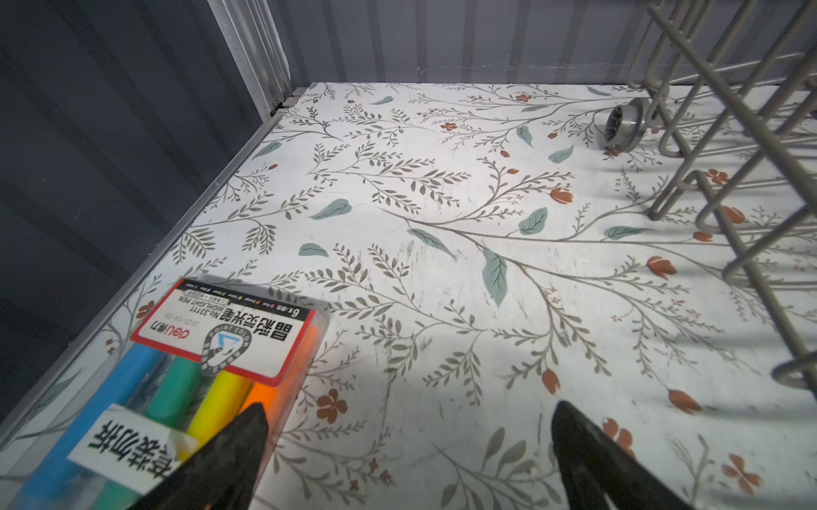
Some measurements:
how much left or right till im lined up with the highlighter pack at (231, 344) 8.8 centimeters left.
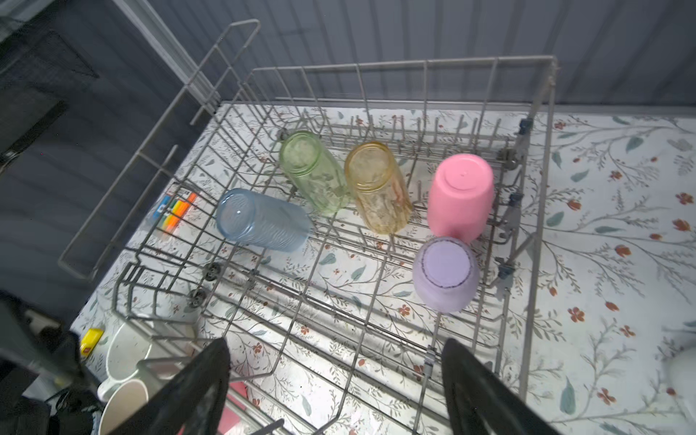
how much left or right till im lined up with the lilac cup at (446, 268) 11.0 centimeters right.
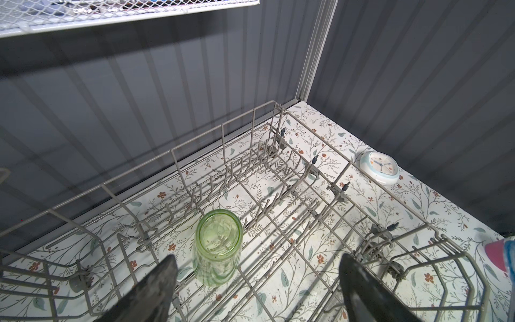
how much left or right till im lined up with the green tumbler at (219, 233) 4.7 centimeters left.
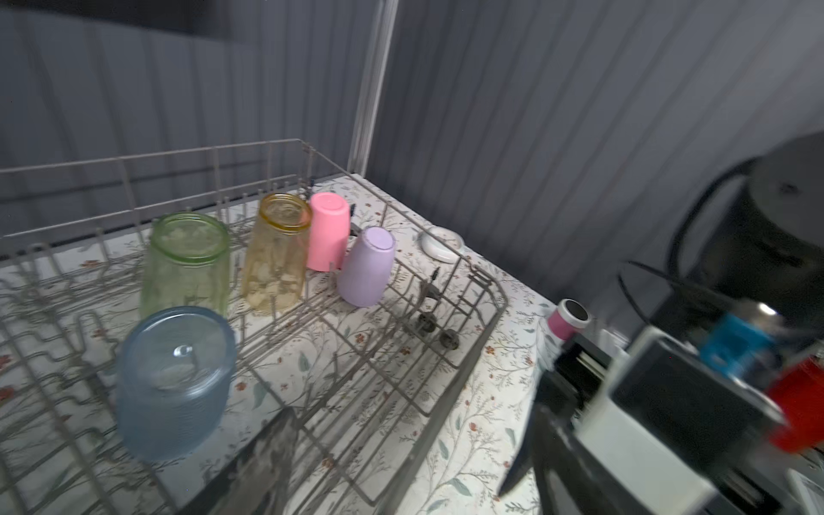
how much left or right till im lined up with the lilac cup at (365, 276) 6.4 centimeters left.
